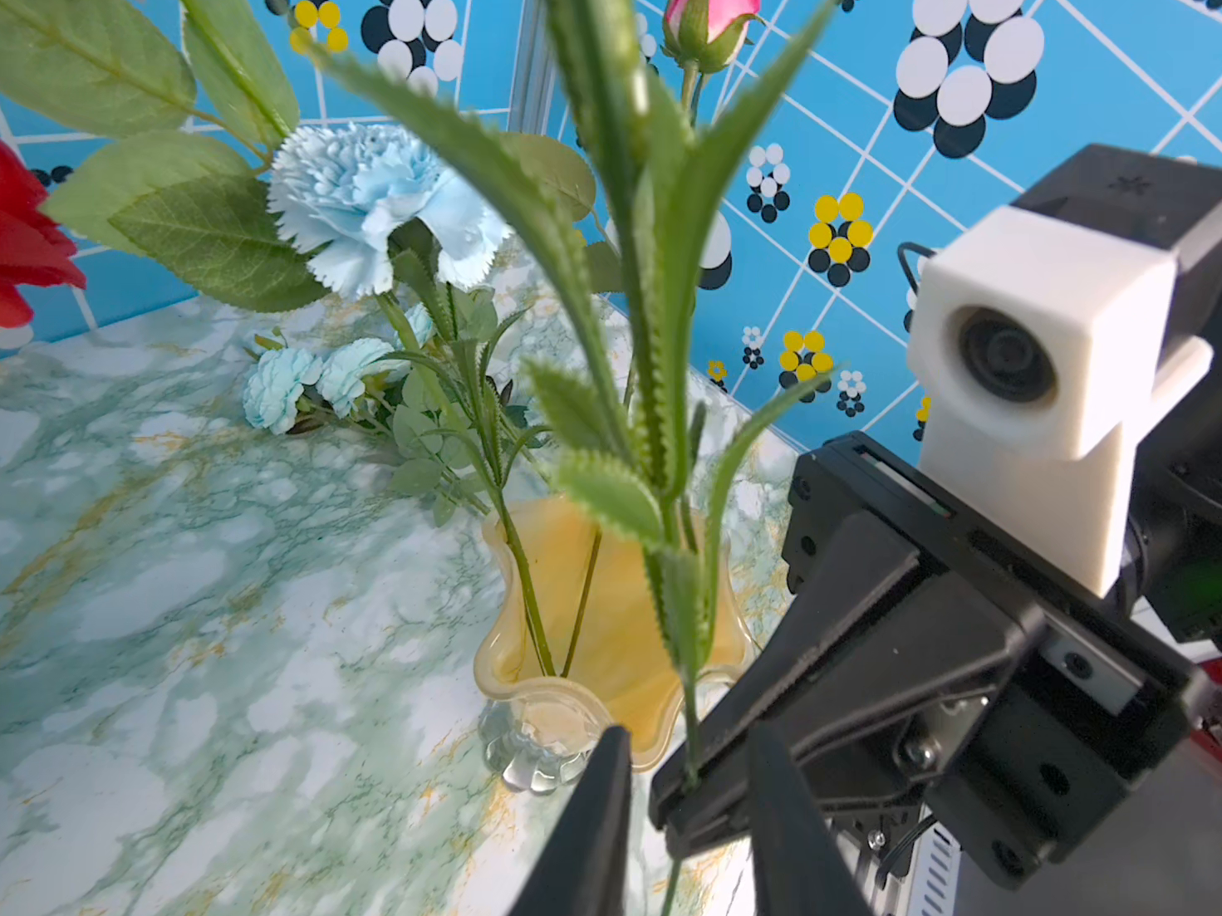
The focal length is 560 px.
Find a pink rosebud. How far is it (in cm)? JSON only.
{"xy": [693, 41], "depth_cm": 28.1}
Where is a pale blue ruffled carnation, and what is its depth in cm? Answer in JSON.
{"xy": [283, 370], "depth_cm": 48.7}
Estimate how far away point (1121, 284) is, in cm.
8.1
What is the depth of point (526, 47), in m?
0.71
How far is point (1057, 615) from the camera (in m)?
0.13
